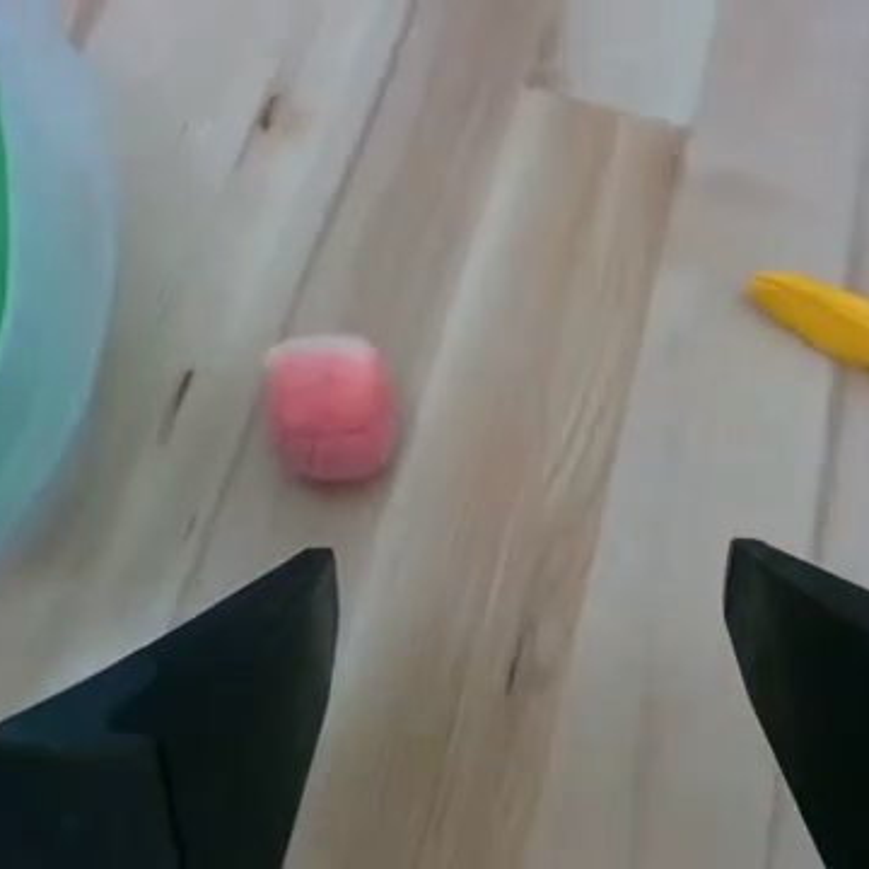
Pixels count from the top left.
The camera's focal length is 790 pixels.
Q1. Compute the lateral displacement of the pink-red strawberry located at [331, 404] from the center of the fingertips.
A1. left by 0.034 metres

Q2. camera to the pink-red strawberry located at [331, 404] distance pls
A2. 0.149 metres

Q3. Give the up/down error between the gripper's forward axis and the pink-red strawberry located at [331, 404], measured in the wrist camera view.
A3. up by 0.011 metres

